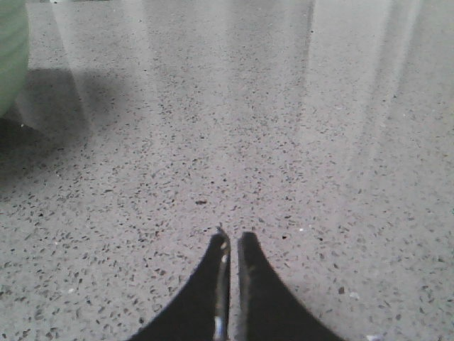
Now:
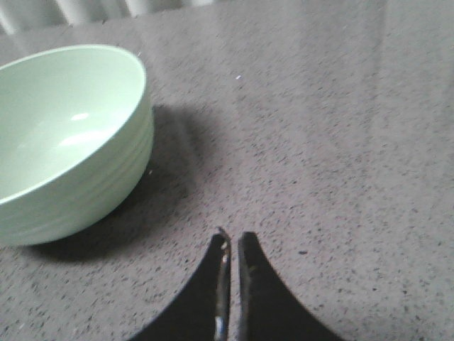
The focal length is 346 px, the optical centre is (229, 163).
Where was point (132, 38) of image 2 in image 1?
[43, 16]
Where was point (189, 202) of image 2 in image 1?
[65, 153]
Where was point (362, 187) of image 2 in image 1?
[278, 143]
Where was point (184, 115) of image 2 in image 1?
[84, 77]
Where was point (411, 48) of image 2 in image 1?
[332, 41]
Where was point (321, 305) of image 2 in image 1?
hidden
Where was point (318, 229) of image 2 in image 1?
[223, 181]
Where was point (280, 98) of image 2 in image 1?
[198, 69]
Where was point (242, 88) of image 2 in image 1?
[157, 60]
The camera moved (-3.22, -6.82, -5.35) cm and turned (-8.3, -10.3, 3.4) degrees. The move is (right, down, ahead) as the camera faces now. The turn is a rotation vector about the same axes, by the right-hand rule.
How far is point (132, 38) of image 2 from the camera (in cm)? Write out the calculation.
Same point in image 1: (43, 16)
Lens distortion: small
Without the rotation = (43, 16) rotated by (8.3, 10.3, -3.4) degrees = (98, -23)
Parallax in y = -23 − 38 = -61 px
Pixels from centre = -23 − 163 = -186 px
Depth = (focal length × move down − pixels from centre × move ahead) ÷ parallax = (346 × (-6.82) − (-186) × (-5.35)) ÷ (-61) = (-2359.72 − 995.1) ÷ (-61) = -3354.82 ÷ (-61) = 55.0 cm
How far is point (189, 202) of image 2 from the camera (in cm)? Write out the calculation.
Same point in image 1: (65, 153)
Lens distortion: small
Without the rotation = (65, 153) rotated by (8.3, 10.3, -3.4) degrees = (133, 112)
Parallax in y = 112 − 202 = -90 px
Pixels from centre = 112 − 163 = -51 px
Depth = (focal length × move down − pixels from centre × move ahead) ÷ parallax = (346 × (-6.82) − (-51) × (-5.35)) ÷ (-90) = (-2359.72 − 272.85) ÷ (-90) = -2632.57 ÷ (-90) = 29.3 cm
